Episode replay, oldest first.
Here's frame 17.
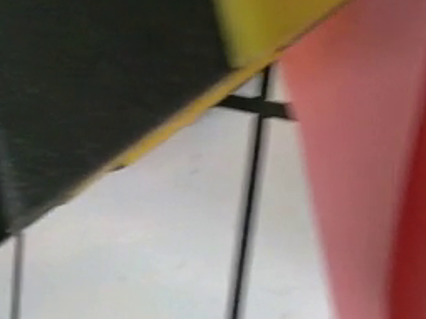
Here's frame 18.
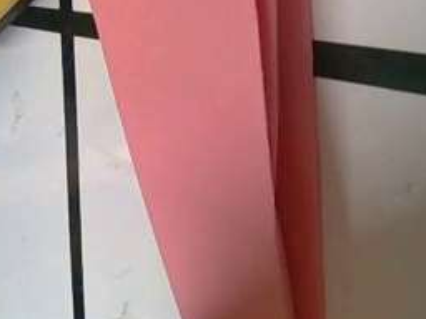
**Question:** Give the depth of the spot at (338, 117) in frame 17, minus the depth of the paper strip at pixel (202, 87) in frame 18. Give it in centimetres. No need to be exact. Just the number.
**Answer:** 6

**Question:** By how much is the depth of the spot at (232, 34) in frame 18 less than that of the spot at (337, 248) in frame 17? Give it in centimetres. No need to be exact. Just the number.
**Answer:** 6

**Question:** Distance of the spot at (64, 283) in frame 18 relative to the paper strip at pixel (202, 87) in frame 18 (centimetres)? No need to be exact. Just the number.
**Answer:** 6

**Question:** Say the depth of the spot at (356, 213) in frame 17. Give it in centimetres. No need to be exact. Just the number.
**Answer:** 14

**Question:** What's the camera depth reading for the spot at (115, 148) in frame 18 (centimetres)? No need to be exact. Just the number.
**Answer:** 10

